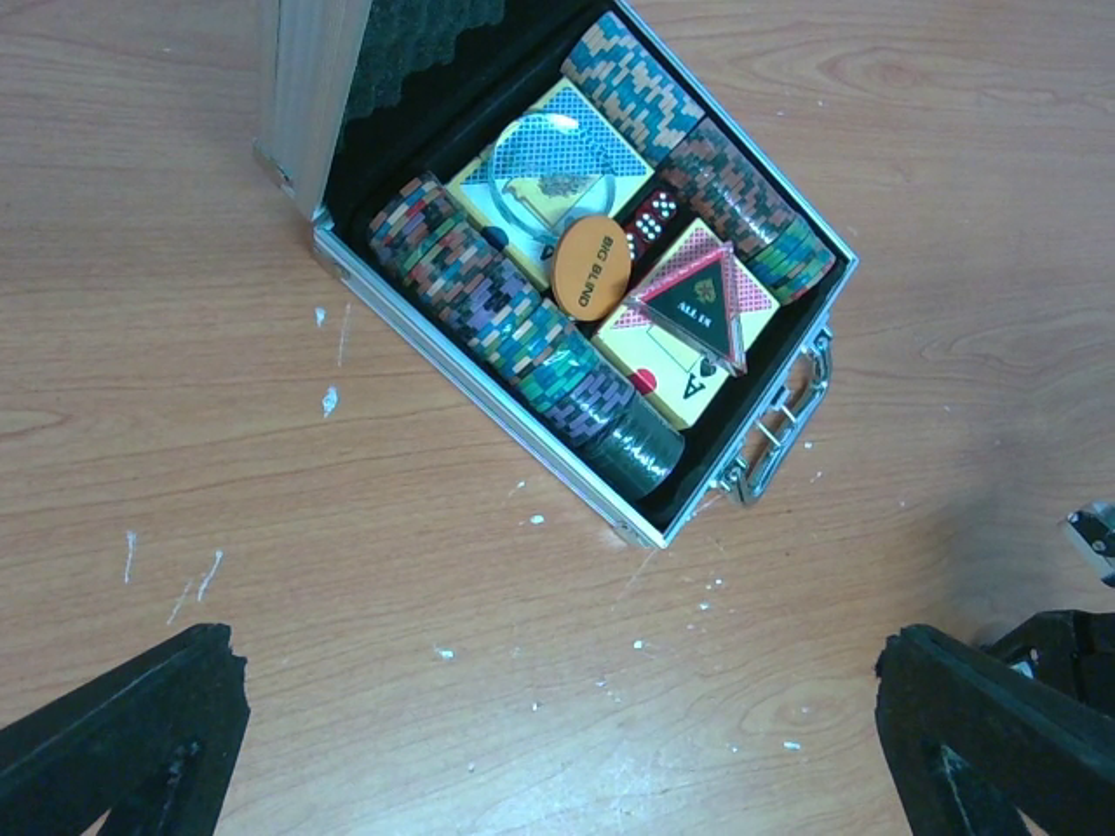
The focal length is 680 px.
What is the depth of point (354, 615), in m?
0.290
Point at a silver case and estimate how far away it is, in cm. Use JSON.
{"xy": [310, 35], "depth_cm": 17.3}
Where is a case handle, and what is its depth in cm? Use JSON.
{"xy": [744, 479], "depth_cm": 34.2}
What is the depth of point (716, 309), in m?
0.339
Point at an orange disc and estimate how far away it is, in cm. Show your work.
Pixel: (594, 253)
Edges: (592, 216), (592, 321)
Apparent size = 321 - 216 = 105 px
Physical size ≈ 4.8 cm
Distance from the camera = focal length · physical size / apparent size = 680 · 4.8 / 105 = 31.1 cm
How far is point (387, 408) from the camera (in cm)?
30.8
